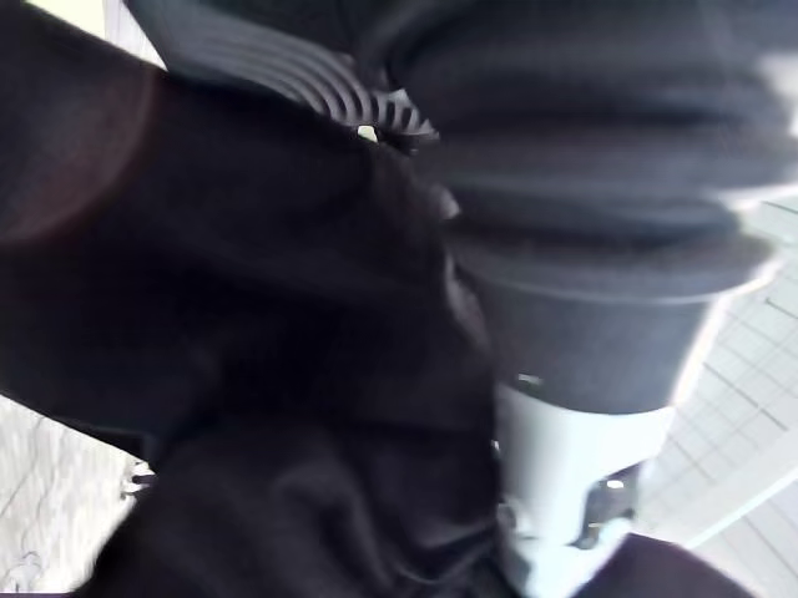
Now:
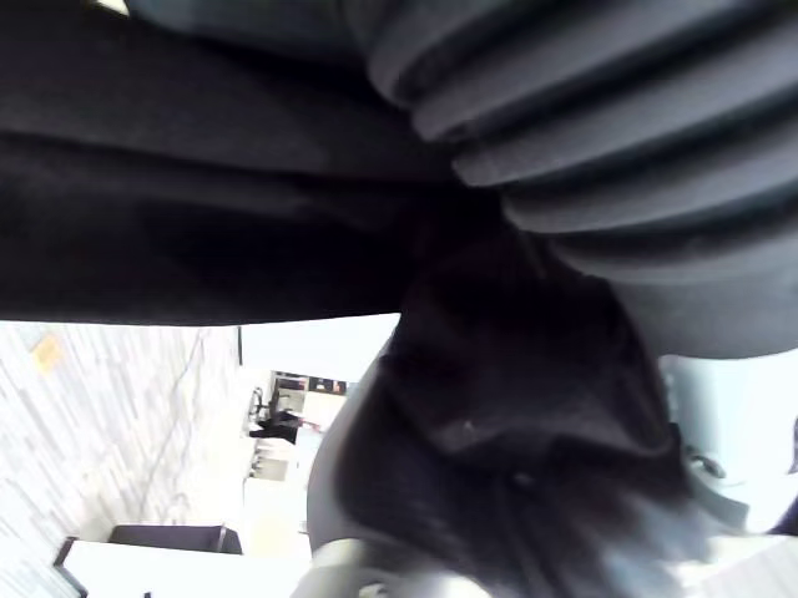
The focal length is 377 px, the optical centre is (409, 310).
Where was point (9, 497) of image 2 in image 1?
out of view
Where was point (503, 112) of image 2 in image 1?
on the gripper
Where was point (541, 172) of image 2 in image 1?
on the gripper
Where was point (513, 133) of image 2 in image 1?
on the gripper
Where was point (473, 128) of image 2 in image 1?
on the gripper
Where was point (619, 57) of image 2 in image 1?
on the gripper
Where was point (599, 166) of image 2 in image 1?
on the gripper
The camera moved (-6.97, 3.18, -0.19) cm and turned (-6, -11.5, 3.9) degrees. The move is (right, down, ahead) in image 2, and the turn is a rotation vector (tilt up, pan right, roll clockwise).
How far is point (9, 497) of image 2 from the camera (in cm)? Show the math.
Match in image 1: out of view, so can't triangulate
Depth by eye ≈ 106.0 cm
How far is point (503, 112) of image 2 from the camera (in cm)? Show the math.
Match in image 1: it moves with the camera, so can't triangulate
Depth by eye ≈ 6.2 cm
